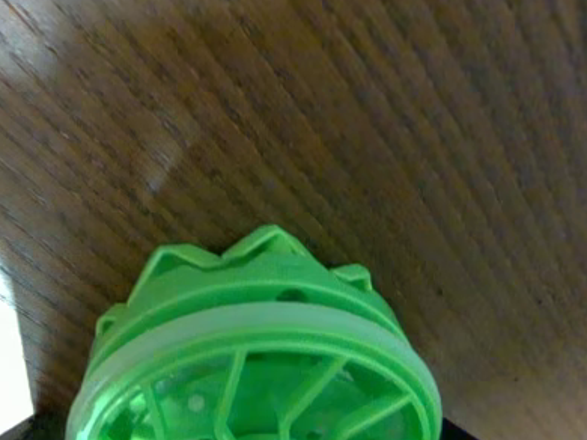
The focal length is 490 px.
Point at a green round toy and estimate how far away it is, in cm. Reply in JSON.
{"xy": [253, 418], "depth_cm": 6.0}
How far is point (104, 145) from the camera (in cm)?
6.6
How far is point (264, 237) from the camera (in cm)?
7.1
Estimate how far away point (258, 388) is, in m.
0.06
